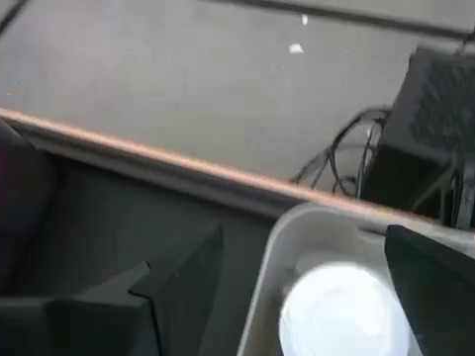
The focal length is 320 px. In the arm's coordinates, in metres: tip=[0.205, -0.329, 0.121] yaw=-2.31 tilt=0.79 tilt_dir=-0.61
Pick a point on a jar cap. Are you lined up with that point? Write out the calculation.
Jar cap: at (340, 311)
Where the gripper would land if lowered vertically: (312, 262)
Offset right in the picture ≈ 0.010 m
Offset up in the picture ≈ -0.023 m
Picture right, in the arm's axes = (cos(yaw), sin(yaw)) = (cos(-2.31), sin(-2.31)) = (-0.674, -0.739)
Picture up, in the arm's axes = (-sin(yaw), cos(yaw)) = (0.739, -0.674)
Move = offset right × picture right + offset up × picture up = 0.010 × (-0.674, -0.739) + (-0.023) × (0.739, -0.674) = (-0.024, 0.008) m
Goal = tip + move = (0.205, -0.329) + (-0.024, 0.008) = (0.181, -0.321) m
Distance to move = √((-0.024)² + 0.008²) = 0.025 m
Lined up (within 0.02 m)? 0.025 ≥ 0.02, so no
